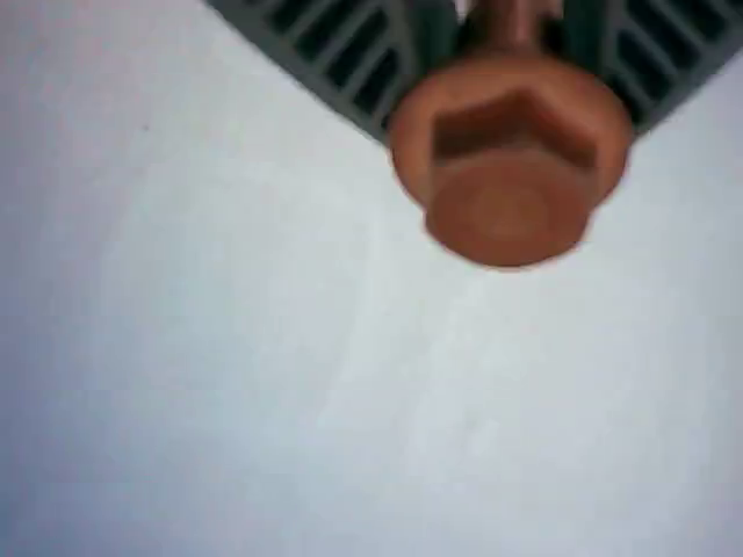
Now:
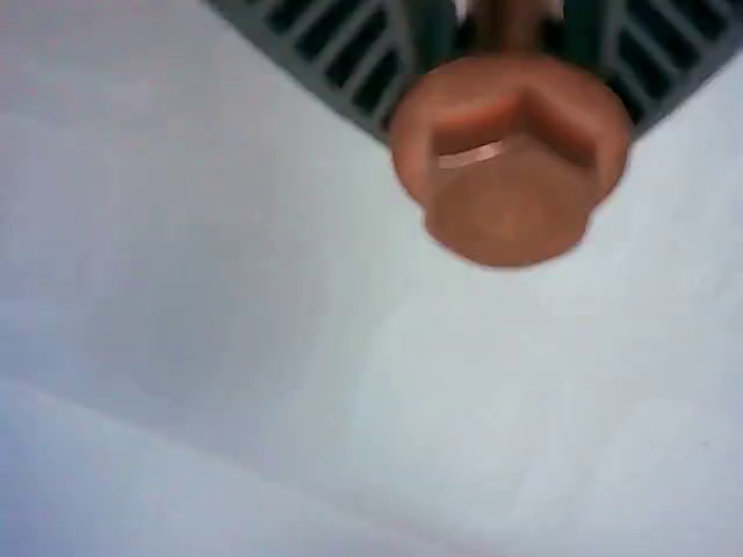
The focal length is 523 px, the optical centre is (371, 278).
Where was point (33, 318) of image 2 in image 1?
[100, 269]
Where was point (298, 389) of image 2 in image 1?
[416, 321]
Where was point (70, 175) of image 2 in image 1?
[87, 83]
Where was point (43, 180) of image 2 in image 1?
[58, 94]
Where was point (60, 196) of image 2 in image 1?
[84, 113]
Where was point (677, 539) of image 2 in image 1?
out of view
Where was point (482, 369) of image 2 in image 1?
[652, 277]
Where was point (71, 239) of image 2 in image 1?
[113, 169]
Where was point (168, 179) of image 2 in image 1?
[209, 68]
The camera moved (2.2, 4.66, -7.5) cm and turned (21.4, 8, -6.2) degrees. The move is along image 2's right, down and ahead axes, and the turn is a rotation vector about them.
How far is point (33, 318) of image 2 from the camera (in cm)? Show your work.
Same point in image 1: (100, 269)
Lens distortion: small
With the camera's turn undone = (100, 269) rotated by (-21.4, -8, 6.2) degrees = (-29, 442)
Disparity in y = 442 - 318 = 124 px
Pixels from centre = 442 - 278 = 164 px
Depth = (focal length * move down - pixels from centre * move ahead) / disparity = (523 * 4.66 - 164 * (-7.5)) / 124 = (2437.18 - (-1230)) / 124 = 3667.18 / 124 = 29.6 cm
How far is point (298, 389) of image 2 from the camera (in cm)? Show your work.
Same point in image 1: (416, 321)
Lens distortion: small
With the camera's turn undone = (416, 321) rotated by (-21.4, -8, 6.2) degrees = (326, 535)
Disparity in y = 535 - 389 = 146 px
Pixels from centre = 535 - 278 = 257 px
Depth = (focal length * move down - pixels from centre * move ahead) / disparity = (523 * 4.66 - 257 * (-7.5)) / 146 = (2437.18 - (-1927.5)) / 146 = 4364.68 / 146 = 29.9 cm
